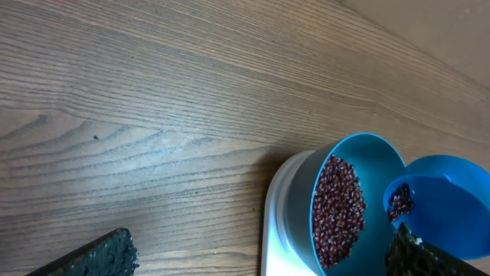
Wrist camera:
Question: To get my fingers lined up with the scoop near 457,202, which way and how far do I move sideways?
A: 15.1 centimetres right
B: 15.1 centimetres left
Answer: A

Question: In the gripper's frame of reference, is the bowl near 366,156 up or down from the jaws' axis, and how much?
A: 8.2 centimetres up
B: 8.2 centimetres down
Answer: B

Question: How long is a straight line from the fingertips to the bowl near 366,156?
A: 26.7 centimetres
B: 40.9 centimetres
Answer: A

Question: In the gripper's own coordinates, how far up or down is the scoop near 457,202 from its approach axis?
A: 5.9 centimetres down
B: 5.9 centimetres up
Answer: A

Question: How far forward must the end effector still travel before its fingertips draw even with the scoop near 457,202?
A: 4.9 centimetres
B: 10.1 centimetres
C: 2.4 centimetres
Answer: B

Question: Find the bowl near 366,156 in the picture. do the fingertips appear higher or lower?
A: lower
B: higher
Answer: A

